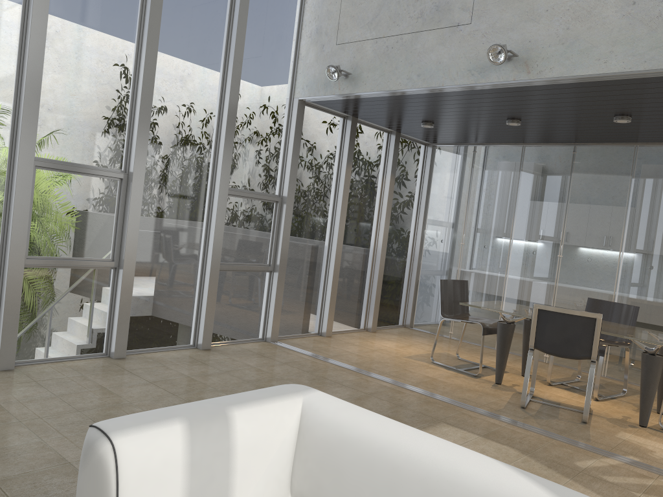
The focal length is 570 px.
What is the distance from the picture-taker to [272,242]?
633cm

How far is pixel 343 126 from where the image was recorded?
6.98 meters

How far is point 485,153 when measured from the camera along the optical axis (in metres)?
7.72

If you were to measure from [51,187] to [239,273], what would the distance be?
6.87ft

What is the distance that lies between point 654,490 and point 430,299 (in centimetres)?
477

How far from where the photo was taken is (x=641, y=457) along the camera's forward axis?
408 cm

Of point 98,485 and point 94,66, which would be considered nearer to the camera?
point 98,485

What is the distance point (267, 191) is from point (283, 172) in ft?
0.99

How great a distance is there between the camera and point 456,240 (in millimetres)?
7947

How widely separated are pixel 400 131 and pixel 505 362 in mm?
3338

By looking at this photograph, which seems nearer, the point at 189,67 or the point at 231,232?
the point at 189,67

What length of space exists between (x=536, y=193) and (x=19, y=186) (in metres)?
5.75

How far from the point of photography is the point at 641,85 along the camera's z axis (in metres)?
4.31

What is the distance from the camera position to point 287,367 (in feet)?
17.6

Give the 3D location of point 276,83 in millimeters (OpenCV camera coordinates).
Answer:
(-583, -1763, 6119)

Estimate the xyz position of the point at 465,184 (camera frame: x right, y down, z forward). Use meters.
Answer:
(1.84, -0.88, 7.88)

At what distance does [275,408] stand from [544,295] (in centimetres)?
572

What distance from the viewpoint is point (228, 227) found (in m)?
5.87

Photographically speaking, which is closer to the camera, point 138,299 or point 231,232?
point 138,299

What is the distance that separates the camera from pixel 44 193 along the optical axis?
450 centimetres

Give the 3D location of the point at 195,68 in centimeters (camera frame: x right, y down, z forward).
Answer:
(-127, -168, 537)

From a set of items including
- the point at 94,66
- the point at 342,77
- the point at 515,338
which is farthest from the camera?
the point at 515,338

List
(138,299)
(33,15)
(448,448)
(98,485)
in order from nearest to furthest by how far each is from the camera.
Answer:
(98,485) → (448,448) → (33,15) → (138,299)
